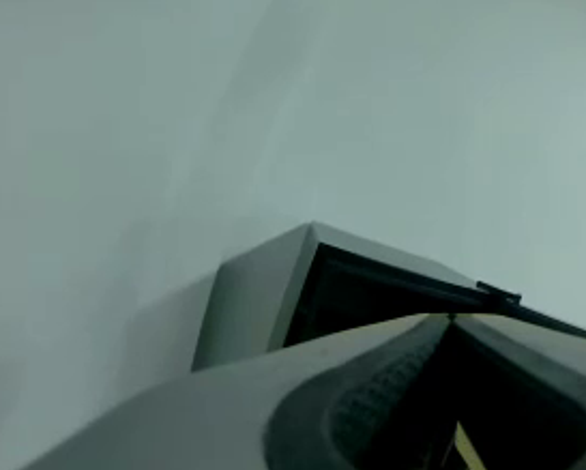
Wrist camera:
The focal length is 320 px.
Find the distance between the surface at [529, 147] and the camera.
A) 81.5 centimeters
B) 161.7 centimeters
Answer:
A
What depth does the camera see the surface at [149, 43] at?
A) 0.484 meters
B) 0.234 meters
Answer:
A
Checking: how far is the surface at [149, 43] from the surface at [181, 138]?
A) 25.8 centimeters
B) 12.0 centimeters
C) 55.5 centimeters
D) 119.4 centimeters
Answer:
A
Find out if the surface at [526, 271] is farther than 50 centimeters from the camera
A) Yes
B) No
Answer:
A
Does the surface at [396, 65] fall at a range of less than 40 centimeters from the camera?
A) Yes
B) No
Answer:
B
